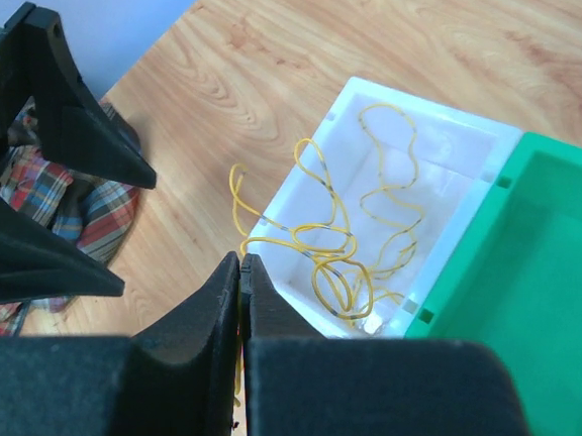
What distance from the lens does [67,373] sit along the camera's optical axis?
0.104 ft

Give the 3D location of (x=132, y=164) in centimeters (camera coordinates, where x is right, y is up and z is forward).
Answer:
(-10.5, 3.6, 27.9)

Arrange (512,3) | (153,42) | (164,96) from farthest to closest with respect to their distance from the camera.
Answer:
(153,42) → (164,96) → (512,3)

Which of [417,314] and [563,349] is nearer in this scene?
[417,314]

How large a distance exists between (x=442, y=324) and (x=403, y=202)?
114mm

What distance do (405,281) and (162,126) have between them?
314 millimetres

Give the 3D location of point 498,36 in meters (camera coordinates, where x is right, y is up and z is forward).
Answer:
(0.174, 0.153, 0.372)

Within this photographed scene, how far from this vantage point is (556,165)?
25.7cm

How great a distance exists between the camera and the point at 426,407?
1.26 inches

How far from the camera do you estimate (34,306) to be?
0.45m

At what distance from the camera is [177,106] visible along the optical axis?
1.589 ft

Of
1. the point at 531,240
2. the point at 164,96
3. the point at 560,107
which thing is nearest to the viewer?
the point at 531,240

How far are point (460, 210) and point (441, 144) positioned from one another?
2.89 inches

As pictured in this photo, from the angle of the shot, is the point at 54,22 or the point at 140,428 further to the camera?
the point at 54,22

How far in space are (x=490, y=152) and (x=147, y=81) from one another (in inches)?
16.06

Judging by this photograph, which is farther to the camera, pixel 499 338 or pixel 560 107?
pixel 560 107

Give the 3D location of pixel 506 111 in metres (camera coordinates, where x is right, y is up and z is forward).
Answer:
(0.169, 0.084, 0.349)

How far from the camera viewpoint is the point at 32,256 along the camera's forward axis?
0.20 m

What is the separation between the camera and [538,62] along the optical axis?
1.157ft

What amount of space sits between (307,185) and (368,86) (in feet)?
0.27

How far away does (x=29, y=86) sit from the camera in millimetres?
235

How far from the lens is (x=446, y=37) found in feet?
1.28

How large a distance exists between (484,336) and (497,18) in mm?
265
